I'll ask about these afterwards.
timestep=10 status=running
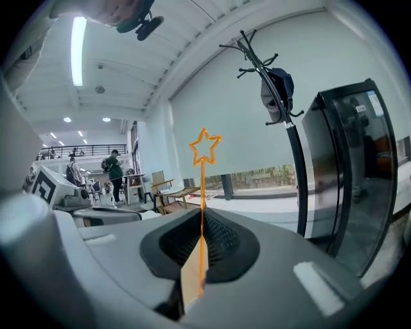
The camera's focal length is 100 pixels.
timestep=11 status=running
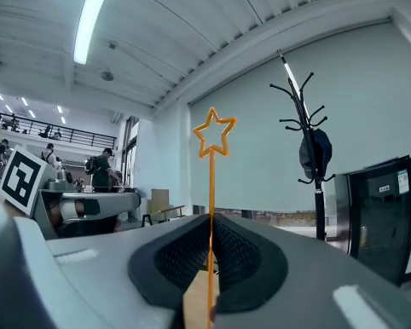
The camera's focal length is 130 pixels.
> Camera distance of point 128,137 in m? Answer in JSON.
{"answer_m": 5.60}
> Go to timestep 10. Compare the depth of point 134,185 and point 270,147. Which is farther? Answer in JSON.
{"answer": "point 134,185"}
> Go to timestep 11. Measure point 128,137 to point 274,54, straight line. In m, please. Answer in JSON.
{"answer_m": 6.38}
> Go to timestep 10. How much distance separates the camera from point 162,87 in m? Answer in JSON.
{"answer_m": 1.60}
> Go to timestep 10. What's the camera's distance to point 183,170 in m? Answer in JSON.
{"answer_m": 1.70}
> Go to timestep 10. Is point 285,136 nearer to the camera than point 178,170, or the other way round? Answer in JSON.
{"answer": "point 285,136"}
